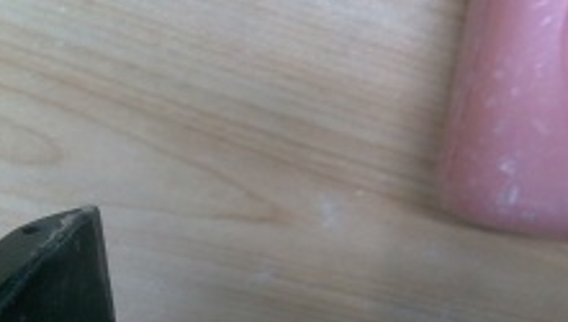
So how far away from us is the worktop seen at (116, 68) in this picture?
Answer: 11.7 cm
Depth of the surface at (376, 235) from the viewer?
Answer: 12.1 cm
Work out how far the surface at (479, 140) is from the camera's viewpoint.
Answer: 9.6 cm
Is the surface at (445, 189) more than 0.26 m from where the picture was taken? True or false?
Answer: false
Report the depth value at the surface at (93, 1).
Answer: 11.5 cm
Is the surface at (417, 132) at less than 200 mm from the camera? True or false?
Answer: true
